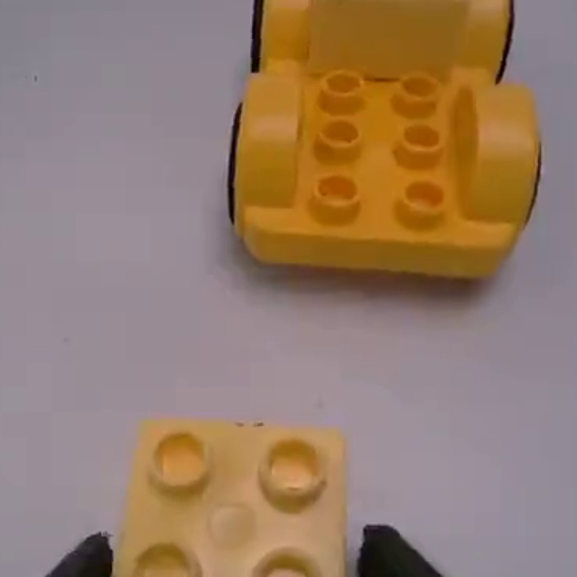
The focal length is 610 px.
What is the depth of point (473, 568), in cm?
10.1
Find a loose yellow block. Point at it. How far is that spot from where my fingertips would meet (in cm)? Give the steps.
Where the fingertips would meet: pixel (241, 563), depth ≈ 9.5 cm
Loose yellow block: pixel (235, 524), depth ≈ 8.1 cm
Ahead = object depth - fingertip depth = 8.1 - 9.5 = -1.4 cm
Right of the fingertips ≈ -0.1 cm
Down from the fingertips ≈ -1.0 cm
Total distance = √(ahead² + right² + down²) = √((-1.4)² + (-0.1)² + (-1.0)²) = 1.7 cm
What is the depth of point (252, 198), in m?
0.116
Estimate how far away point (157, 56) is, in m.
0.178
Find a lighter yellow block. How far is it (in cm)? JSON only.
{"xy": [391, 22], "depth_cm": 12.5}
